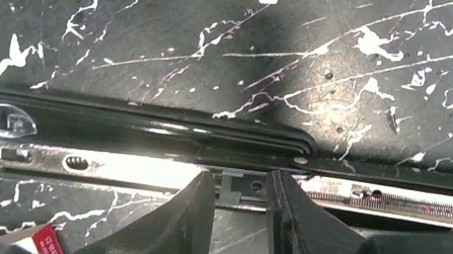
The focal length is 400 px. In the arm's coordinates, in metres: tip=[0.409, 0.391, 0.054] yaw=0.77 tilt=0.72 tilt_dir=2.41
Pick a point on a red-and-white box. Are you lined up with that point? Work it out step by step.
Red-and-white box: at (46, 241)
Going straight down, the gripper lands at: (243, 169)
Offset right in the picture ≈ -0.094 m
Offset up in the picture ≈ -0.041 m
Picture right, in the arm's axes = (cos(yaw), sin(yaw)) = (cos(0.77), sin(0.77)) = (0.718, 0.696)
Picture up, in the arm's axes = (-sin(yaw), cos(yaw)) = (-0.696, 0.718)
Move = offset right · picture right + offset up · picture up = -0.094 · (0.718, 0.696) + (-0.041) · (-0.696, 0.718) = (-0.039, -0.095) m
Goal = tip + move = (0.409, 0.391) + (-0.039, -0.095) = (0.370, 0.296) m
Distance to move = √((-0.039)² + (-0.095)²) = 0.103 m
Lined up (within 0.02 m)? 0.103 ≥ 0.02, so no
